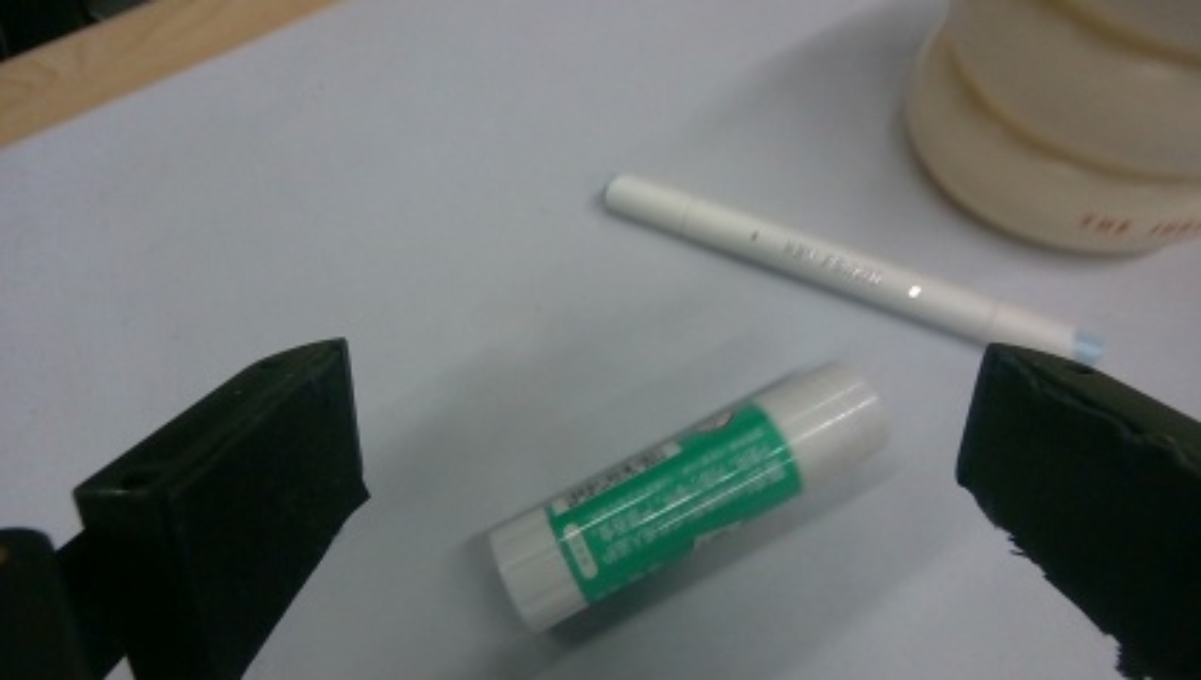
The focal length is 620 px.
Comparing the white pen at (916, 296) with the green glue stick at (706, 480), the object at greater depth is the white pen.
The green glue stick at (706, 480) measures 2.4 cm across.
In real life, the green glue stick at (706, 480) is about 9.6 cm long.
